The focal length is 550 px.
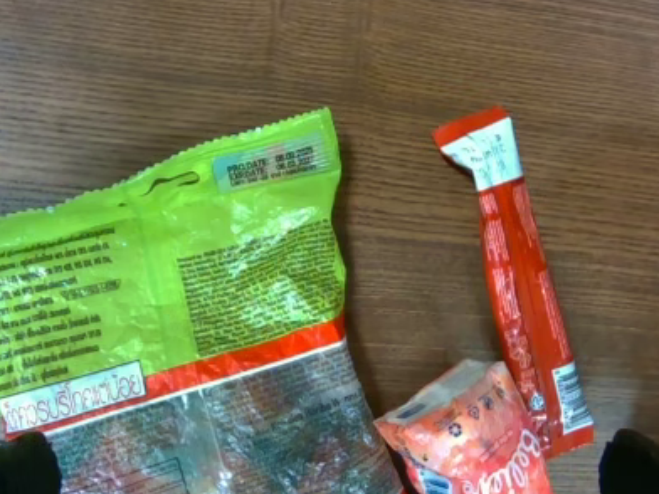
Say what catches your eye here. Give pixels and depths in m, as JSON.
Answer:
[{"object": "crinkly green plastic packet", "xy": [153, 268], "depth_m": 0.192}]

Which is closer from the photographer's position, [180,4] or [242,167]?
[242,167]

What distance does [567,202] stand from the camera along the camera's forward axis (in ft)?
0.801

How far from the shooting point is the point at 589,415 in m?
0.238

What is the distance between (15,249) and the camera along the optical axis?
7.20 inches

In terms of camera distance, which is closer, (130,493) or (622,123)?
(130,493)

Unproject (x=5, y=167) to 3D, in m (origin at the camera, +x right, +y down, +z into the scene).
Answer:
(-0.122, -0.030, 0.207)

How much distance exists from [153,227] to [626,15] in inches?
9.05

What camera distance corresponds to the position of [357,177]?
0.750 feet

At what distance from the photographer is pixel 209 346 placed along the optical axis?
189 mm

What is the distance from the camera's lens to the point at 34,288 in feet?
0.600

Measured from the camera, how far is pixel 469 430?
185 mm

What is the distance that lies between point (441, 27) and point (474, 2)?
20mm

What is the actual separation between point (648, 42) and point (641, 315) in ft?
0.415

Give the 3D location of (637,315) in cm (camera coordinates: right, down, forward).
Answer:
(14.2, 3.1, 24.8)

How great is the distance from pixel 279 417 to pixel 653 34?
240 mm

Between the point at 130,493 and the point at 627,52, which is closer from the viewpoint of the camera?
the point at 130,493

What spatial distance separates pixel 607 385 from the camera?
24.4 centimetres
